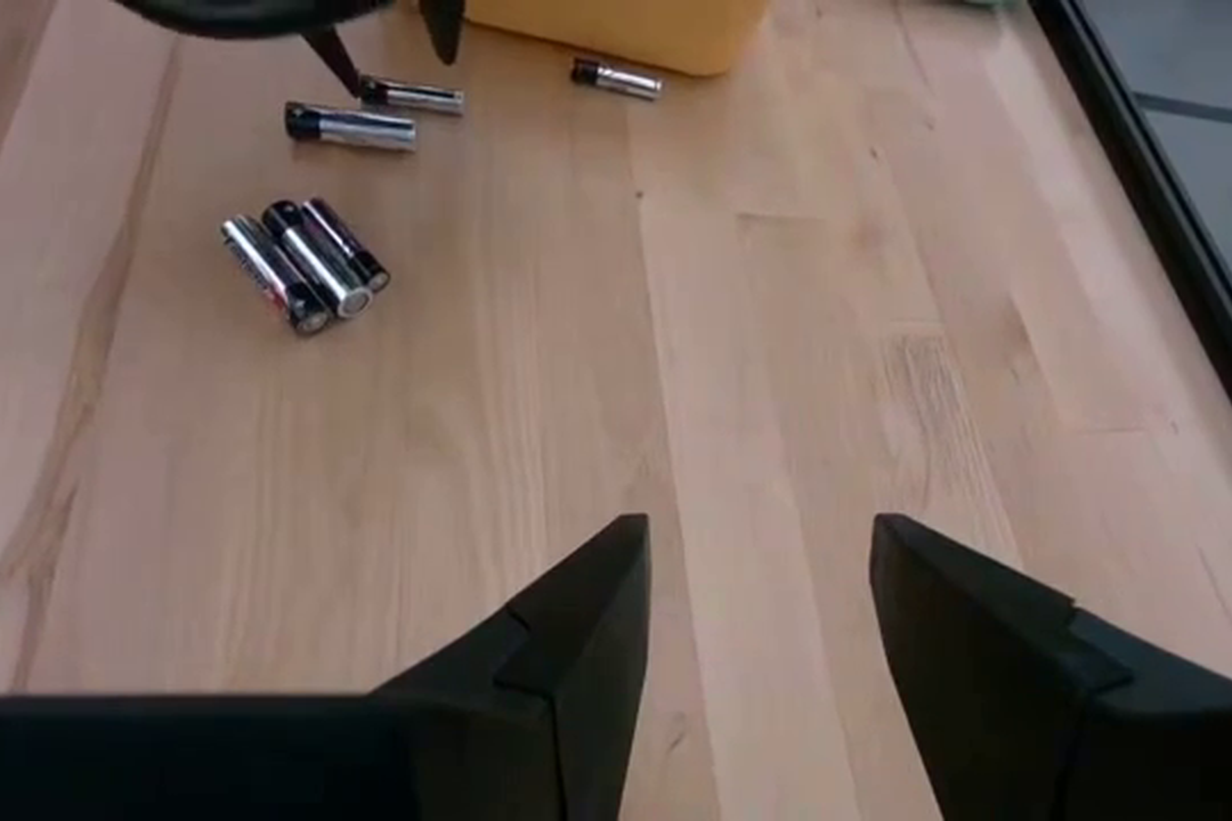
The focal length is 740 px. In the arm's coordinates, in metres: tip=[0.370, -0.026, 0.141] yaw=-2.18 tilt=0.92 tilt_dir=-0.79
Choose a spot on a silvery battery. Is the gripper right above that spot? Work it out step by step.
Silvery battery: pixel (315, 124)
Where the gripper would land: (617, 709)
Gap right in the picture ≈ -0.139 m
Gap up in the picture ≈ 0.214 m
Picture right, in the arm's axes = (cos(yaw), sin(yaw)) = (cos(-2.18), sin(-2.18)) = (-0.572, -0.820)
Picture up, in the arm's axes = (-sin(yaw), cos(yaw)) = (0.820, -0.572)
Move = gap right × picture right + gap up × picture up = -0.139 × (-0.572, -0.820) + 0.214 × (0.820, -0.572) = (0.255, -0.008) m
New position = tip + move = (0.370, -0.026) + (0.255, -0.008) = (0.625, -0.034) m
Length of the move = √(0.255² + (-0.008)²) = 0.255 m
Lined up (within 0.02 m)? 0.255 ≥ 0.02, so no
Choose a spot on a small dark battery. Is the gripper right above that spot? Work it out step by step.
Small dark battery: pixel (249, 242)
Where the gripper would land: (617, 709)
Gap right in the picture ≈ -0.143 m
Gap up in the picture ≈ 0.146 m
Picture right, in the arm's axes = (cos(yaw), sin(yaw)) = (cos(-2.18), sin(-2.18)) = (-0.572, -0.820)
Picture up, in the arm's axes = (-sin(yaw), cos(yaw)) = (0.820, -0.572)
Move = gap right × picture right + gap up × picture up = -0.143 × (-0.572, -0.820) + 0.146 × (0.820, -0.572) = (0.202, 0.034) m
New position = tip + move = (0.370, -0.026) + (0.202, 0.034) = (0.572, 0.008) m
Length of the move = √(0.202² + 0.034²) = 0.205 m
Lined up (within 0.02 m)? 0.205 ≥ 0.02, so no
